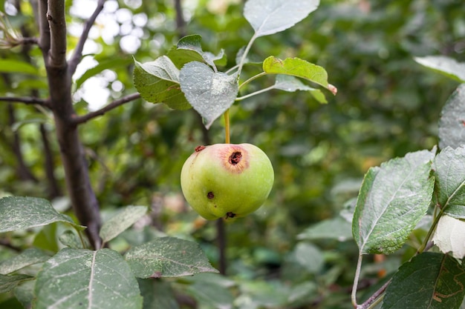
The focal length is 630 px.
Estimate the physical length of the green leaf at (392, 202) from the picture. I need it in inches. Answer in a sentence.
The longest side of the green leaf at (392, 202) is approximately 3.1 in.
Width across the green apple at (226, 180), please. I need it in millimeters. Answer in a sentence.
The green apple at (226, 180) is approximately 56 mm in width.
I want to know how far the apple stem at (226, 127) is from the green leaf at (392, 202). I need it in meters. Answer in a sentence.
The straight-line distance between the apple stem at (226, 127) and the green leaf at (392, 202) is 0.118 m.
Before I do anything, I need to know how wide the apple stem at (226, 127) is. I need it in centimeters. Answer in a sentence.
From the image, the width of the apple stem at (226, 127) is estimated at 0.3 cm.
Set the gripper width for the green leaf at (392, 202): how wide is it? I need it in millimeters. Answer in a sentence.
From the image, the width of the green leaf at (392, 202) is estimated at 44 mm.
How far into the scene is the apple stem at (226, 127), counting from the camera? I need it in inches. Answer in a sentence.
The camera is separated from the apple stem at (226, 127) by 16.0 in.
